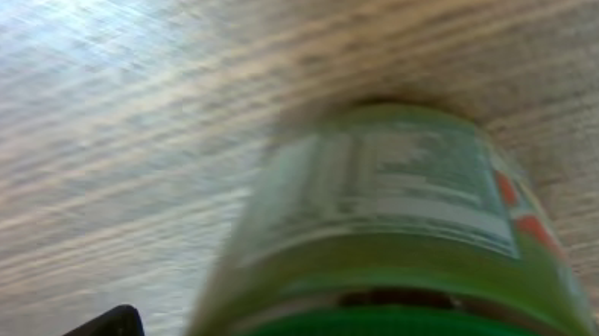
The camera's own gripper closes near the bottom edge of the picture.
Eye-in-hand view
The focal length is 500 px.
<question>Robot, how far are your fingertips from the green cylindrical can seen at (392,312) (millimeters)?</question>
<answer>That's about 38 mm.</answer>
